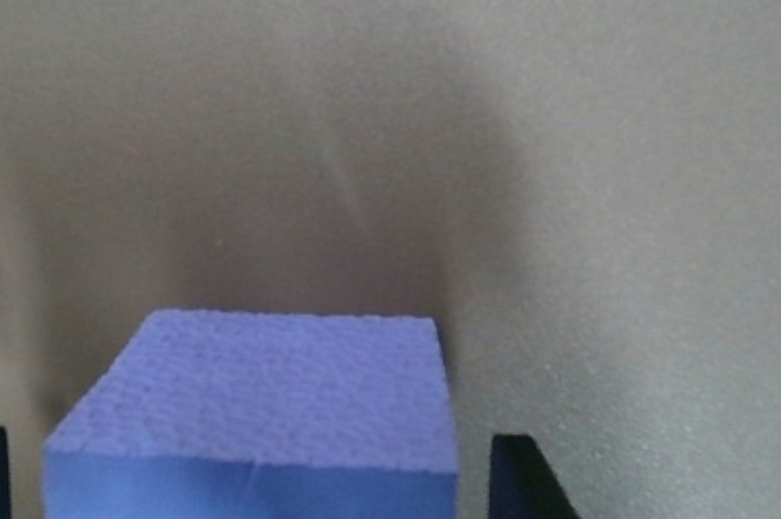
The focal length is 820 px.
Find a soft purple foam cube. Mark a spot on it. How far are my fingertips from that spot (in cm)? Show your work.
Where the fingertips would meet: at (250, 476), depth ≈ 16.4 cm
Soft purple foam cube: at (250, 479), depth ≈ 11.5 cm
Forward = object depth - fingertip depth = 11.5 - 16.4 = -4.9 cm
Right of the fingertips ≈ 0.3 cm
Down from the fingertips ≈ -1.8 cm
Total distance = √(forward² + right² + down²) = √((-4.9)² + 0.3² + (-1.8)²) = 5.2 cm
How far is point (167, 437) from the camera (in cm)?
12.2
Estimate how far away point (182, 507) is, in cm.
11.6
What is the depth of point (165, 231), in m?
0.169
